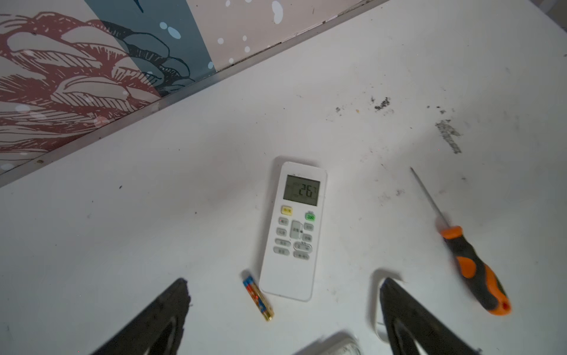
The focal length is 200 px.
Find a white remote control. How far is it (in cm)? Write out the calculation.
Position in the image: (292, 245)
Edges: (270, 226), (319, 235)
Apparent size = √((319 - 270)² + (235 - 226)²) = 50 px
Actual size ≈ 5.3 cm
Depth = focal length × actual size / apparent size = 200 × 5.3 / 50 = 21.2 cm
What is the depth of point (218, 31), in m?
0.267
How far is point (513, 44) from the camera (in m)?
0.305
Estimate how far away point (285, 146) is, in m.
0.254
